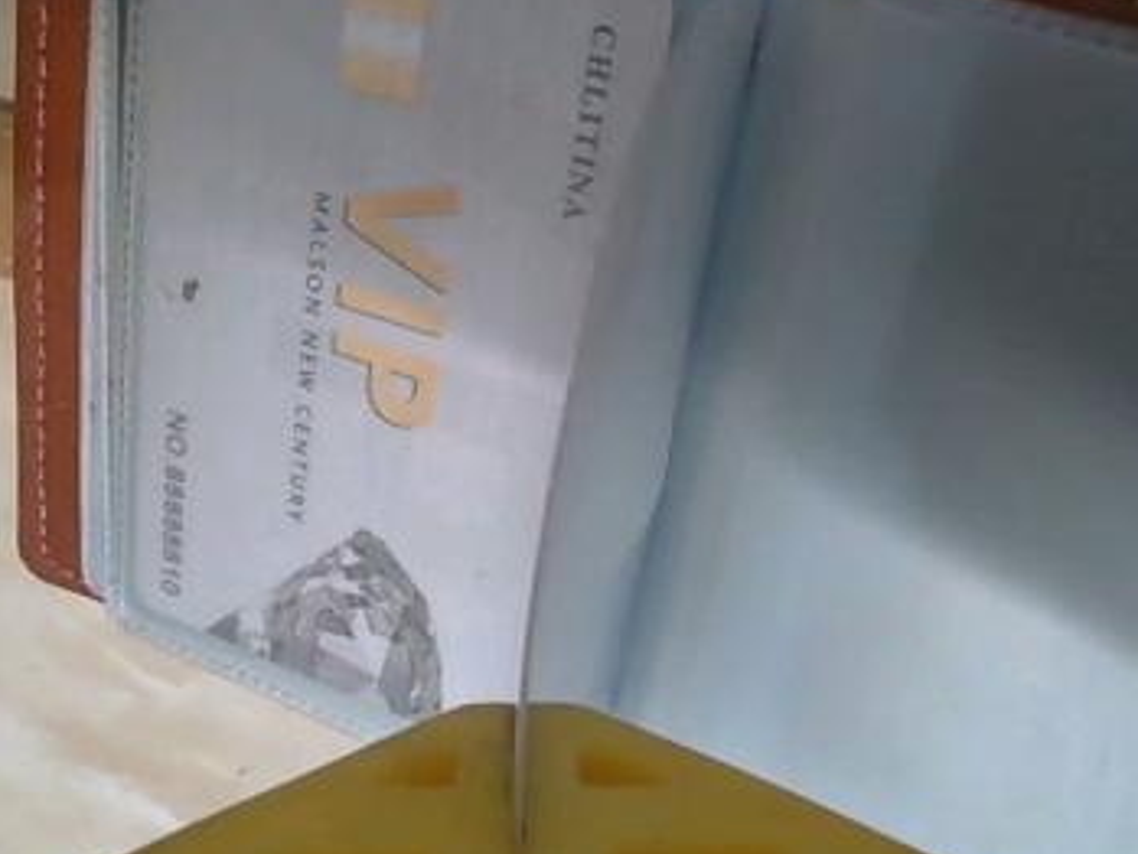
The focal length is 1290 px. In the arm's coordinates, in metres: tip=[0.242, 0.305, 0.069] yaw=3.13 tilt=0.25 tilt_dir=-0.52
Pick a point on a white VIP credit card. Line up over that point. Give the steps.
White VIP credit card: at (373, 435)
Where the gripper would land: (617, 478)
Error right in the picture ≈ -0.028 m
Error up in the picture ≈ 0.003 m
Picture right, in the arm's axes = (cos(yaw), sin(yaw)) = (cos(3.13), sin(3.13)) = (-1.000, 0.012)
Picture up, in the arm's axes = (-sin(yaw), cos(yaw)) = (-0.012, -1.000)
Move = error right × picture right + error up × picture up = -0.028 × (-1.000, 0.012) + 0.003 × (-0.012, -1.000) = (0.028, -0.003) m
New position = tip + move = (0.242, 0.305) + (0.028, -0.003) = (0.270, 0.302) m
Distance to move = √(0.028² + (-0.003)²) = 0.028 m
Lined up before the move (within 0.02 m)? 0.028 ≥ 0.02, so no
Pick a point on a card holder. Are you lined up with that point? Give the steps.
Card holder: at (1005, 402)
Where the gripper would land: (617, 478)
Error right in the picture ≈ 0.037 m
Error up in the picture ≈ 0.013 m
Picture right, in the arm's axes = (cos(yaw), sin(yaw)) = (cos(3.13), sin(3.13)) = (-1.000, 0.012)
Picture up, in the arm's axes = (-sin(yaw), cos(yaw)) = (-0.012, -1.000)
Move = error right × picture right + error up × picture up = 0.037 × (-1.000, 0.012) + 0.013 × (-0.012, -1.000) = (-0.037, -0.013) m
New position = tip + move = (0.242, 0.305) + (-0.037, -0.013) = (0.205, 0.292) m
Distance to move = √((-0.037)² + (-0.013)²) = 0.039 m
Lined up (within 0.02 m)? 0.039 ≥ 0.02, so no
